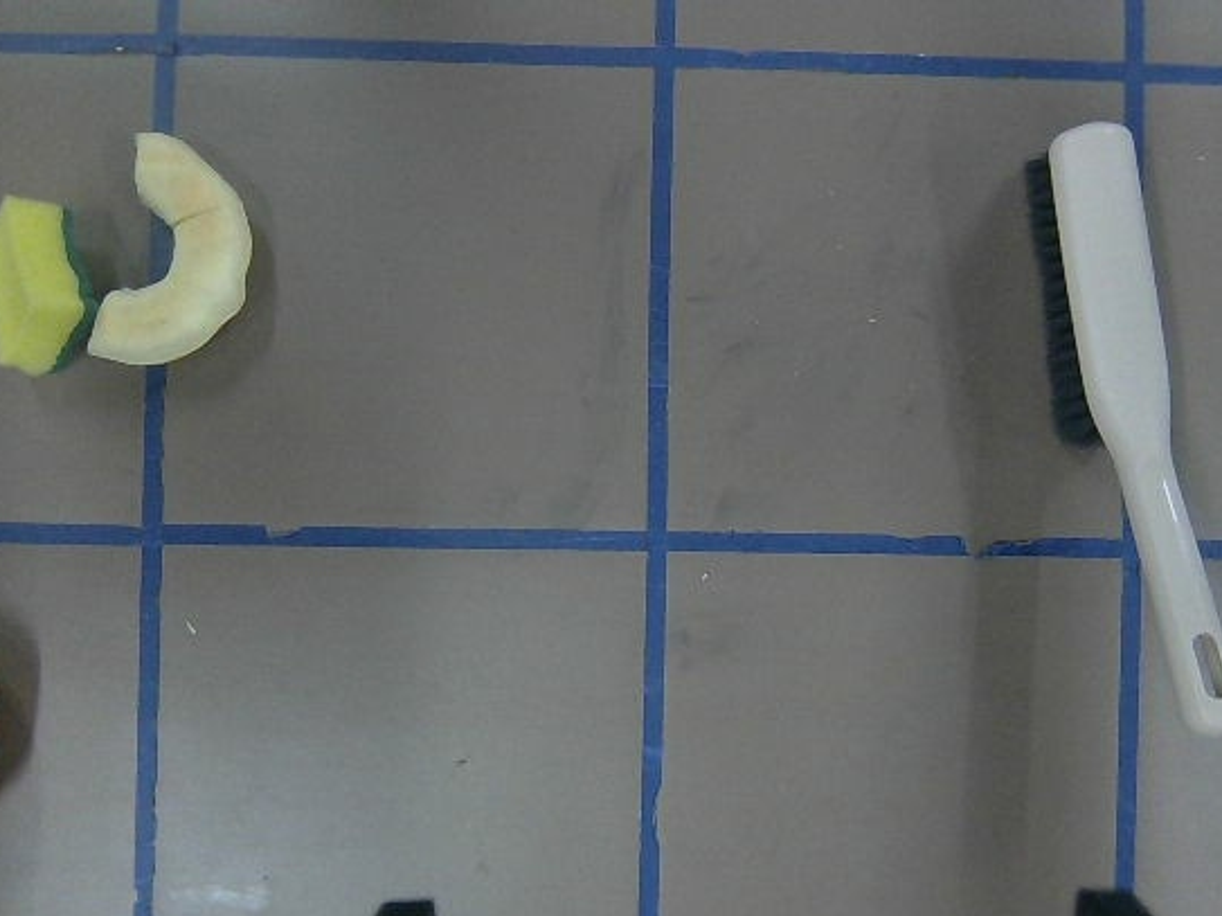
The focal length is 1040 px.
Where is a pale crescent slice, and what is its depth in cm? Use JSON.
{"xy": [214, 253], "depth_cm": 48.1}
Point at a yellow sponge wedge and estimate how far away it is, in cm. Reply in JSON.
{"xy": [32, 286], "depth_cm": 46.7}
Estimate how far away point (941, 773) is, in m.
0.515
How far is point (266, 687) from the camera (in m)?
0.504
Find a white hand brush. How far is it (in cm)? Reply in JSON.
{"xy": [1130, 385], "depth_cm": 46.3}
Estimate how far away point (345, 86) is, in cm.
50.5
